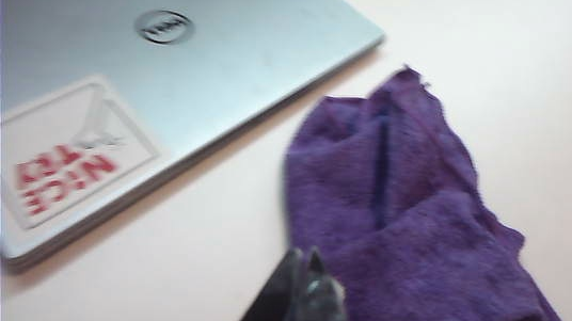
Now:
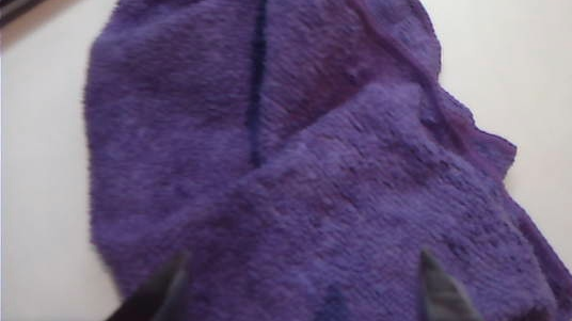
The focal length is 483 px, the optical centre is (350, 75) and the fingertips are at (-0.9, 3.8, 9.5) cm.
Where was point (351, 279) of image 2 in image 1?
[437, 291]
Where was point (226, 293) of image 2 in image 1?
[373, 289]
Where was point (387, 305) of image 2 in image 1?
[456, 306]
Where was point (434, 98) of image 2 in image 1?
[477, 201]
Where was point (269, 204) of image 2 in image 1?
[393, 245]
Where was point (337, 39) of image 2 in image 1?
[427, 162]
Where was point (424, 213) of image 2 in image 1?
[473, 262]
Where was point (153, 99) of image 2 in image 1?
[323, 187]
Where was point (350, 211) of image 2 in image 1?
[434, 257]
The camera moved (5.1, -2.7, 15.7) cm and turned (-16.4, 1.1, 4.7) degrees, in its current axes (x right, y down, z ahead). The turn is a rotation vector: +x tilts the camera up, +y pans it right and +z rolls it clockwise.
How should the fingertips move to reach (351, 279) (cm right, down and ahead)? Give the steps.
Same point in image 1: (437, 291)
Lens distortion: small
Corrected for the turn = (437, 291) rotated by (16.4, -1.1, -4.7) degrees = (432, 133)
Disparity in y = 133 - 279 = -146 px
Pixels from centre = 133 - 75 = 58 px
Depth = (focal length · move down - pixels from centre · move ahead) / disparity = (483 · (-2.7) - 58 · 15.7) / (-146) = (-1304.1 - 910.6) / (-146) = -2214.7 / (-146) = 15.2 cm
Right of the camera = (x - centre x) · depth / focal length = (351 - 350) · 15.2 / 483 = 0.0 cm
Down from the camera = (y - centre y) · depth / focal length = (279 - 75) · 15.2 / 483 = 6.4 cm
Offset = (right, down, depth) - fingertips = (0.0, 6.4, 15.2) - (-0.9, 3.8, 9.5) = (0.9, 2.6, 5.7) cm
Is that point where the fingertips would close? no
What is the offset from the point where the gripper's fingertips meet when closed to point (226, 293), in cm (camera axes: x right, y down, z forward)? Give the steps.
Same point in image 1: (373, 289)
Lens distortion: small
Corrected for the turn = (373, 289) rotated by (16.4, -1.1, -4.7) degrees = (373, 137)
Disparity in y = 137 - 293 = -156 px
Pixels from centre = 137 - 75 = 62 px
Depth = (focal length · move down - pixels from centre · move ahead) / disparity = (483 · (-2.7) - 62 · 15.7) / (-156) = (-1304.1 - 973.4) / (-156) = -2277.5 / (-156) = 14.6 cm
Right of the camera = (x - centre x) · depth / focal length = (226 - 350) · 14.6 / 483 = -3.7 cm
Down from the camera = (y - centre y) · depth / focal length = (293 - 75) · 14.6 / 483 = 6.6 cm
Offset = (right, down, depth) - fingertips = (-3.7, 6.6, 14.6) - (-0.9, 3.8, 9.5) = (-2.8, 2.8, 5.1) cm
Is that point where the fingertips would close? no
